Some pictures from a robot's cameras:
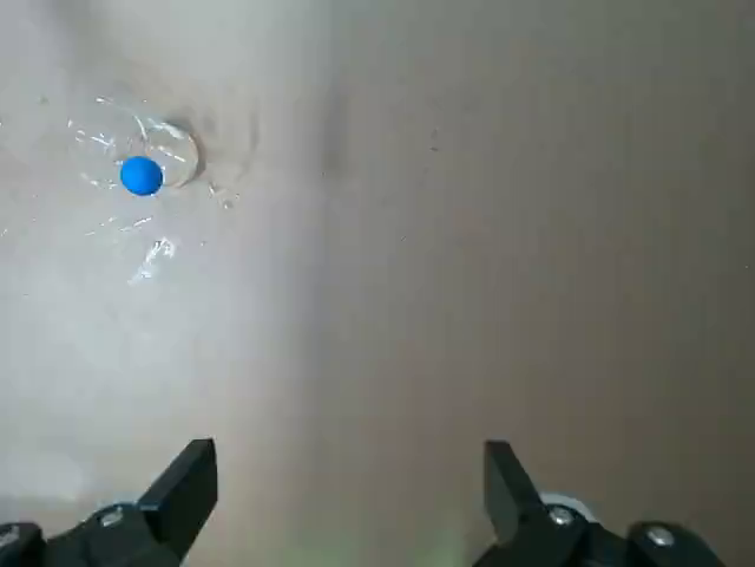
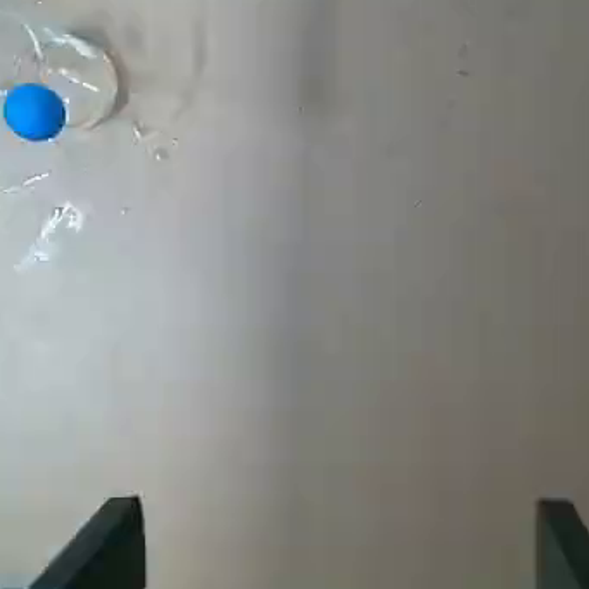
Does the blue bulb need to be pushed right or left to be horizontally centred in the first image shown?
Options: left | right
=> right
